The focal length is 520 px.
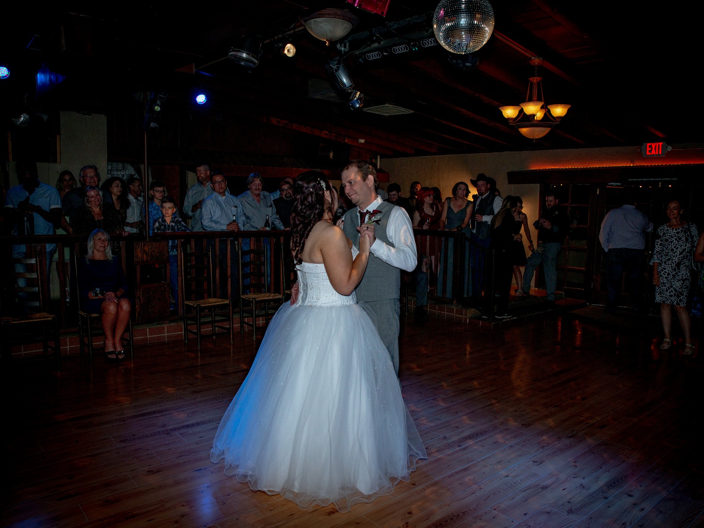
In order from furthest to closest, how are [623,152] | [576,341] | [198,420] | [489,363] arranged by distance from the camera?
1. [623,152]
2. [576,341]
3. [489,363]
4. [198,420]

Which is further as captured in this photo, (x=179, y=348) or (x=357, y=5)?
(x=179, y=348)

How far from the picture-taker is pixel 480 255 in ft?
23.7

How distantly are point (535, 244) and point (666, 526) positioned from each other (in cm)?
846

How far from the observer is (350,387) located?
2.73 m

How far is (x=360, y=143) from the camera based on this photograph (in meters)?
12.4

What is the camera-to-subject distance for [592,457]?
127 inches

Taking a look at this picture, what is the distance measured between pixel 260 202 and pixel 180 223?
1.23m

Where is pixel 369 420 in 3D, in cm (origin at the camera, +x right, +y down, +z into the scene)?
(9, 81, 271)

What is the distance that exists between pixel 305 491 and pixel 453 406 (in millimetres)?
1756

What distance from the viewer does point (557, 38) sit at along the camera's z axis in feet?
17.2

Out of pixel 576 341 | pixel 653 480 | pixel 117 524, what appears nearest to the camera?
pixel 117 524

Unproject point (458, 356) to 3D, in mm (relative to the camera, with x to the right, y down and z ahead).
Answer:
(1109, 959, 5396)

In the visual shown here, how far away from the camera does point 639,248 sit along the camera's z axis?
7386 mm

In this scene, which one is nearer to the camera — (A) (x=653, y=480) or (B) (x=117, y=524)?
(B) (x=117, y=524)

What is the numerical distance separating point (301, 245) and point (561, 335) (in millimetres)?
4742

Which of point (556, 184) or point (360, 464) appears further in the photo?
point (556, 184)

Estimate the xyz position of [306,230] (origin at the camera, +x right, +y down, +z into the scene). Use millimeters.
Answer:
(-237, -174, 2753)

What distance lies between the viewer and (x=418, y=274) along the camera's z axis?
7.13 m

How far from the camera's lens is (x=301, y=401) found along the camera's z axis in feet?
8.85

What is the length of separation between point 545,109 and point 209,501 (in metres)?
6.23

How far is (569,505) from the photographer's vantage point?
269 cm

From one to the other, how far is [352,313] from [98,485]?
1646 mm
